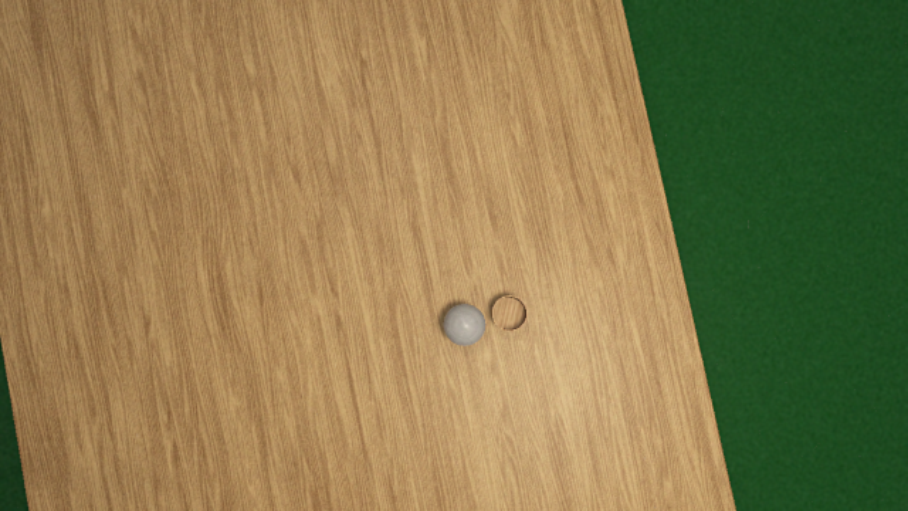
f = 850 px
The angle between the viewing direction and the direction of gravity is 4 degrees.
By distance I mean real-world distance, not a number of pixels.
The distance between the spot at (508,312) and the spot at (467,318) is 8 centimetres.
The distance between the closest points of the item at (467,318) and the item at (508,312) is 1 centimetre.
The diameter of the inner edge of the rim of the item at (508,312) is 4 centimetres.
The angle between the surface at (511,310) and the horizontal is 1 degree.
